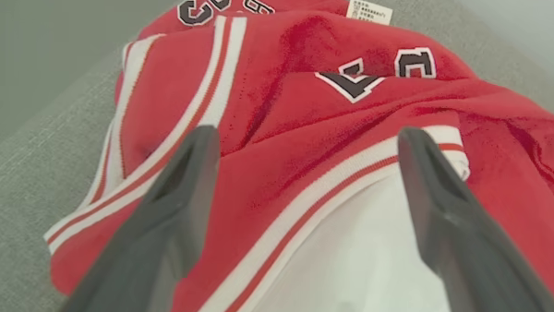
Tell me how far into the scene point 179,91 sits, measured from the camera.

roughly 19 centimeters

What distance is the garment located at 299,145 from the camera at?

roughly 18 centimeters

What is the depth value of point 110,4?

roughly 62 centimeters

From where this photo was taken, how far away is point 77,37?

roughly 59 centimeters

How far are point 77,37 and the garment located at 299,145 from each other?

roughly 52 centimeters

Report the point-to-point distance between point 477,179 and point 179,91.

roughly 14 centimeters

